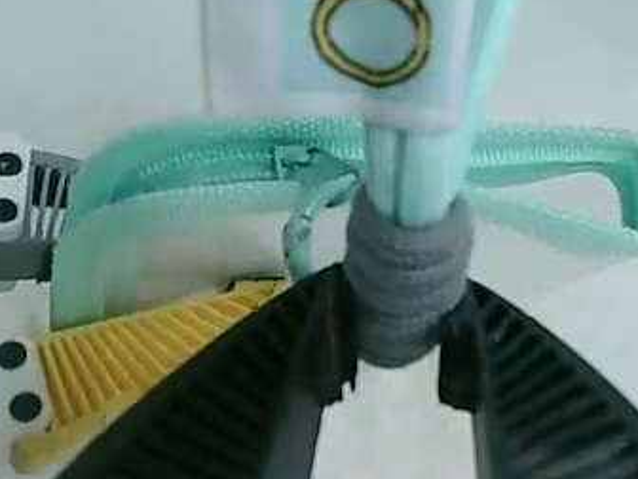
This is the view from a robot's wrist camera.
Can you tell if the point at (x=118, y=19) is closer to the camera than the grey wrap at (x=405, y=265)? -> no
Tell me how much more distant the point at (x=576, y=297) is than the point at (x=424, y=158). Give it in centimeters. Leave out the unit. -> 27.4
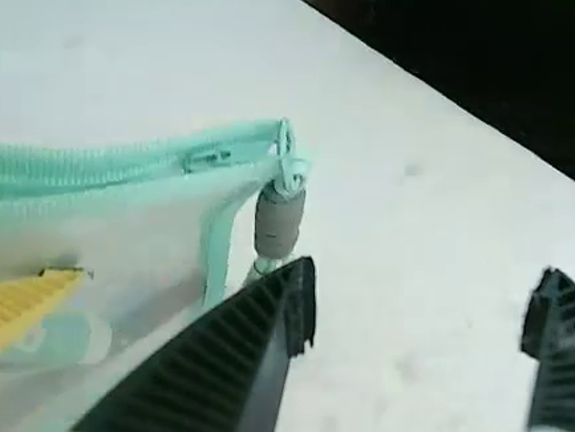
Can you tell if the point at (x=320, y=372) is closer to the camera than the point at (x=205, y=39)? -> yes
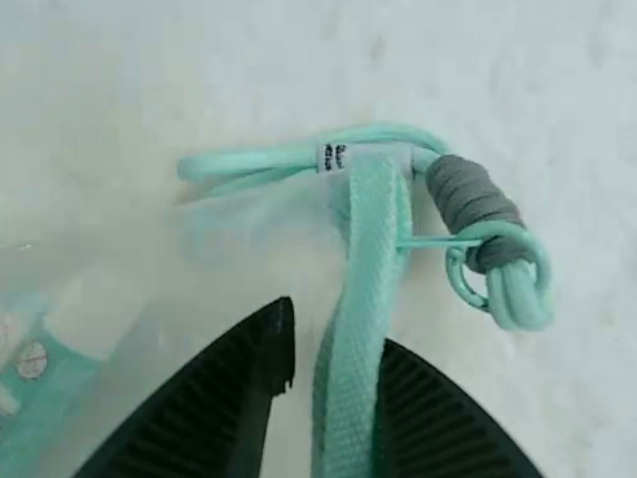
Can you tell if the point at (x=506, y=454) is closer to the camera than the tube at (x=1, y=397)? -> yes
